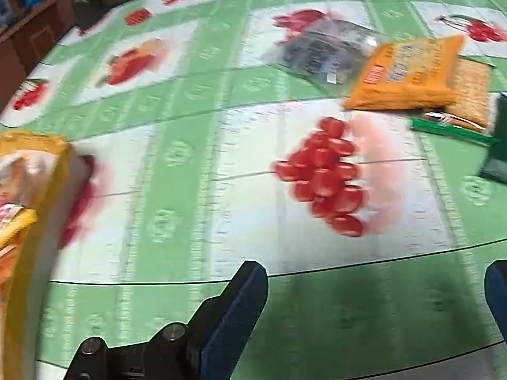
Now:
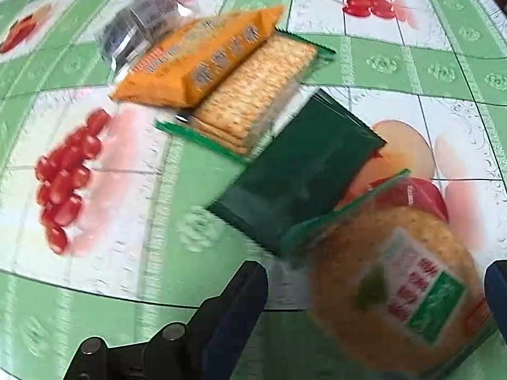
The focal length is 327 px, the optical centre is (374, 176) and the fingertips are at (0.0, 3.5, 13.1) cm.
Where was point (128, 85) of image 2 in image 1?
[366, 94]
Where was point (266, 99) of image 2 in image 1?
[485, 100]
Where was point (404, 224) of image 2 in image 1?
out of view
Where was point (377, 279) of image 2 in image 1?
out of view
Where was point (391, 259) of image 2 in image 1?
out of view
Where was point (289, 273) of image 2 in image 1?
out of view
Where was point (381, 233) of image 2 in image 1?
out of view
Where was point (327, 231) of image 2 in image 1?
out of view
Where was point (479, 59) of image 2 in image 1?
out of view
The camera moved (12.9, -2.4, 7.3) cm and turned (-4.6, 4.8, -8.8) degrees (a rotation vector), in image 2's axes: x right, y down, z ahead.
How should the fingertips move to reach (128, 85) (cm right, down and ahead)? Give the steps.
In image 1: (366, 94)
Lens distortion: too large to triangulate
Depth by eye ≈ 14.3 cm
Right of the camera ≈ -14.2 cm
Down from the camera ≈ -5.3 cm
Offset = (right, down, depth) − fingertips = (-14.2, -5.3, 14.3) − (0.0, 3.5, 13.1) = (-14.2, -8.8, 1.2) cm
Between the fingers? no
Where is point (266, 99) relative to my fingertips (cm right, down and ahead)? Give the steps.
In image 1: (485, 100)
Lens distortion: too large to triangulate
Depth by eye ≈ 16.0 cm
Right of the camera ≈ -5.6 cm
Down from the camera ≈ -4.0 cm
Offset = (right, down, depth) − fingertips = (-5.6, -4.0, 16.0) − (0.0, 3.5, 13.1) = (-5.6, -7.5, 2.9) cm
Between the fingers? no
